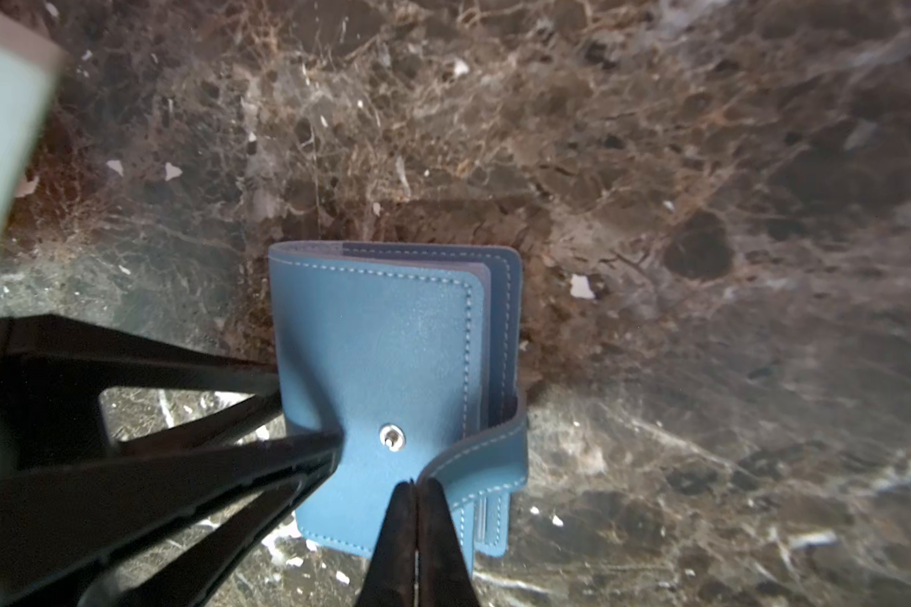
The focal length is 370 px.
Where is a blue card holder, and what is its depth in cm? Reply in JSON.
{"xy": [397, 320], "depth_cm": 10.3}
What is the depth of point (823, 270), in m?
0.092
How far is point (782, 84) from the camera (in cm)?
8.6
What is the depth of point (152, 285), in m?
0.157
